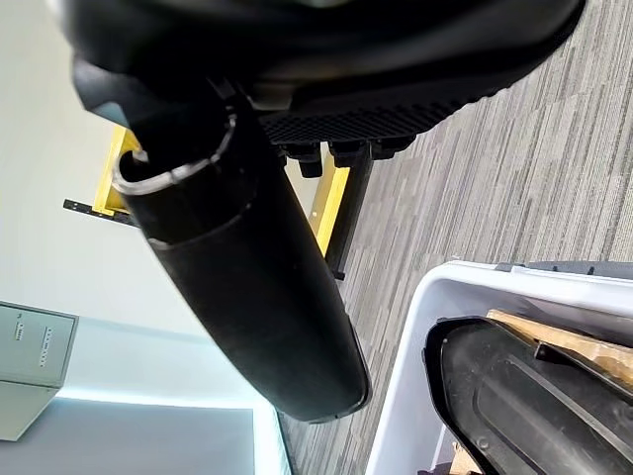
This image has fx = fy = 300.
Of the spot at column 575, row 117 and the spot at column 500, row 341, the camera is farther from the spot at column 575, row 117.
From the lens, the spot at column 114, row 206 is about 137 cm away.
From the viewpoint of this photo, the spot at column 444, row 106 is 6 cm away.
